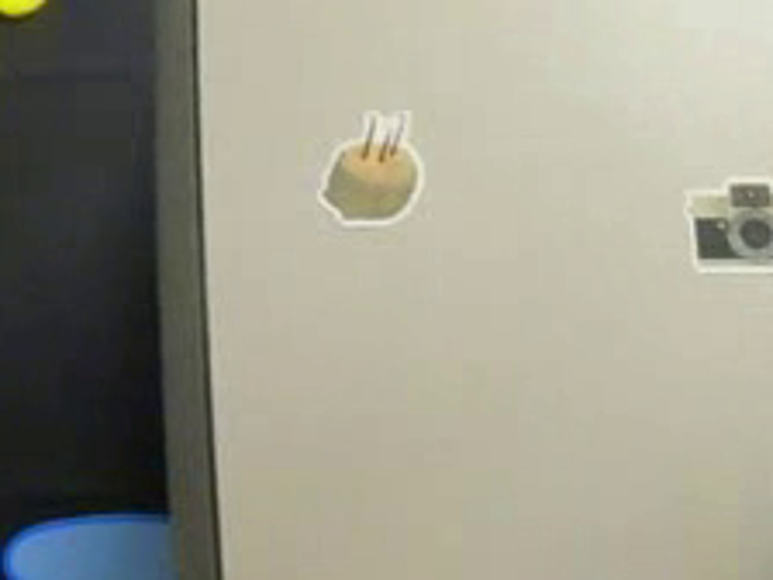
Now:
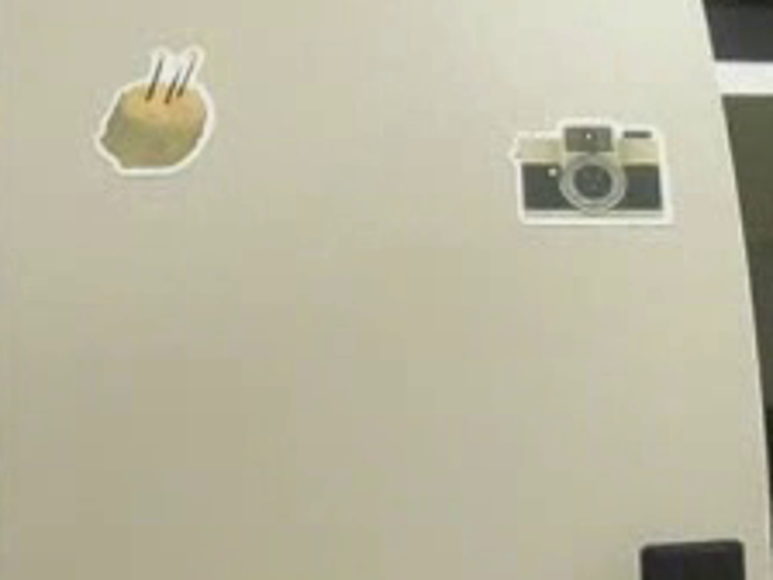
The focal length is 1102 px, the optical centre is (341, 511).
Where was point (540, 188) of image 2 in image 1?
[710, 240]
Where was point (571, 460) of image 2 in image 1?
[739, 479]
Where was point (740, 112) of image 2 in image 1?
out of view
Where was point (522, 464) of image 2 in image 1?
[699, 482]
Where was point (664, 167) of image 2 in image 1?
out of view
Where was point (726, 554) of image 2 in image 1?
out of view
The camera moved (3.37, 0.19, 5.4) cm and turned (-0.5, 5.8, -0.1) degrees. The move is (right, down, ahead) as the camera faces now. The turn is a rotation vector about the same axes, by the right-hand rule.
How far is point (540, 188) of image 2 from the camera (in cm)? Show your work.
In image 1: (710, 240)
Lens distortion: too large to triangulate
Depth by eye ≈ 34.4 cm
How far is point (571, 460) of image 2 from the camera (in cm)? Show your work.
In image 1: (739, 479)
Lens distortion: too large to triangulate
Depth by eye ≈ 34.2 cm
